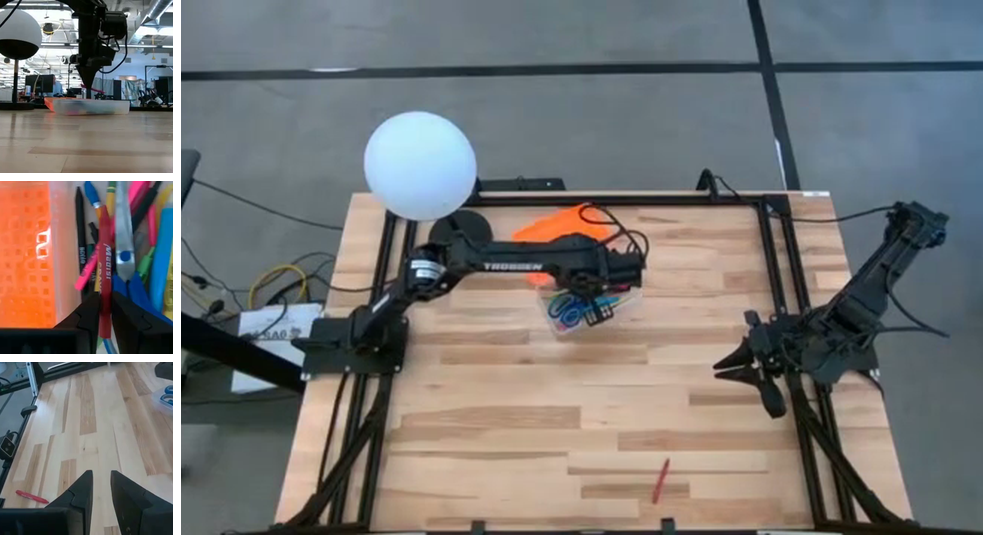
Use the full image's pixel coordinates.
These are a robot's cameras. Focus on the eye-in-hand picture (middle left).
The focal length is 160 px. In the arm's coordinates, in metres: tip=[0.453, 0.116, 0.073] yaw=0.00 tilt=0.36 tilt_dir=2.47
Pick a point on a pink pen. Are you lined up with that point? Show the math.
Pink pen: pixel (89, 270)
Going straight down, the gripper lands at: (113, 287)
Error right in the image ≈ -0.024 m
Error up in the image ≈ 0.015 m
Image right, in the arm's axes = (cos(yaw), sin(yaw)) = (cos(0.00), sin(0.00)) = (1.000, 0.000)
Image up, in the arm's axes = (-sin(yaw), cos(yaw)) = (0.000, 1.000)
Move = error right · image right + error up · image up = -0.024 · (1.000, 0.000) + 0.015 · (0.000, 1.000) = (-0.024, 0.015) m
New position = tip + move = (0.453, 0.116) + (-0.024, 0.015) = (0.429, 0.131) m
Length of the move = √((-0.024)² + 0.015²) = 0.028 m
Lined up (within 0.02 m)? 0.028 ≥ 0.02, so no
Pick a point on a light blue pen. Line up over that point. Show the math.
Light blue pen: pixel (161, 254)
Going straight down, the gripper lands at: (113, 287)
Error right in the image ≈ 0.039 m
Error up in the image ≈ 0.030 m
Image right, in the arm's axes = (cos(yaw), sin(yaw)) = (cos(0.00), sin(0.00)) = (1.000, 0.000)
Image up, in the arm's axes = (-sin(yaw), cos(yaw)) = (0.000, 1.000)
Move = error right · image right + error up · image up = 0.039 · (1.000, 0.000) + 0.030 · (0.000, 1.000) = (0.039, 0.030) m
New position = tip + move = (0.453, 0.116) + (0.039, 0.030) = (0.492, 0.146) m
Length of the move = √(0.039² + 0.030²) = 0.049 m
Lined up to begin with (within 0.02 m)? 0.049 ≥ 0.02, so no
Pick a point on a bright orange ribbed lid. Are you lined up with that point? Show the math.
Bright orange ribbed lid: pixel (11, 254)
Going straight down, the gripper lands at: (113, 287)
Error right in the image ≈ -0.140 m
Error up in the image ≈ 0.030 m
Image right, in the arm's axes = (cos(yaw), sin(yaw)) = (cos(0.00), sin(0.00)) = (1.000, 0.000)
Image up, in the arm's axes = (-sin(yaw), cos(yaw)) = (0.000, 1.000)
Move = error right · image right + error up · image up = -0.140 · (1.000, 0.000) + 0.030 · (0.000, 1.000) = (-0.140, 0.030) m
New position = tip + move = (0.453, 0.116) + (-0.140, 0.030) = (0.313, 0.146) m
Length of the move = √((-0.140)² + 0.030²) = 0.143 m
Lined up (within 0.02 m)? 0.143 ≥ 0.02, so no
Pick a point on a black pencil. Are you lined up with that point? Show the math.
Black pencil: pixel (80, 230)
Going straight down, the gripper lands at: (113, 287)
Error right in the image ≈ -0.037 m
Error up in the image ≈ 0.054 m
Image right, in the arm's axes = (cos(yaw), sin(yaw)) = (cos(0.00), sin(0.00)) = (1.000, 0.000)
Image up, in the arm's axes = (-sin(yaw), cos(yaw)) = (0.000, 1.000)
Move = error right · image right + error up · image up = -0.037 · (1.000, 0.000) + 0.054 · (0.000, 1.000) = (-0.037, 0.054) m
New position = tip + move = (0.453, 0.116) + (-0.037, 0.054) = (0.416, 0.170) m
Length of the move = √((-0.037)² + 0.054²) = 0.065 m
Lined up (within 0.02 m)? 0.065 ≥ 0.02, so no
